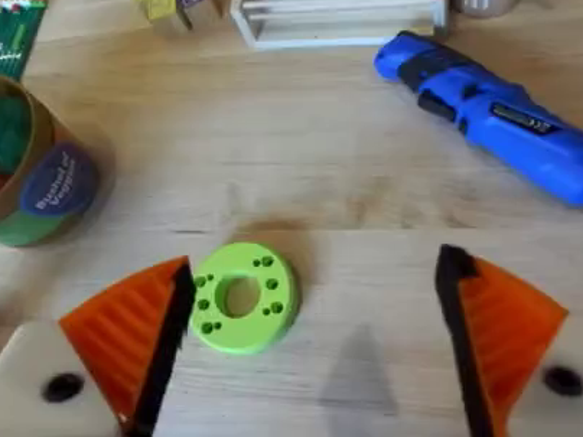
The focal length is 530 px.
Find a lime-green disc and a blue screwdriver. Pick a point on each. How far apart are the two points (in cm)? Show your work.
Lime-green disc: pixel (238, 335), depth ~ 40.8 cm
Blue screwdriver: pixel (553, 153), depth ~ 37.2 cm
Gap across the image ~ 26.2 cm
Depth gap = 40.8 - 37.2 = 3.6 cm
Total distance = sqrt(gap across the image**2 + depth gap**2) = sqrt(26.2**2 + 3.6**2) = 26.4 cm
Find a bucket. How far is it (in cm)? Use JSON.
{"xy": [46, 196], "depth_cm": 45.3}
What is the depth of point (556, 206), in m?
0.401
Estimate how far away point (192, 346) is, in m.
0.436
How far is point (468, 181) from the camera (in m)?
0.425
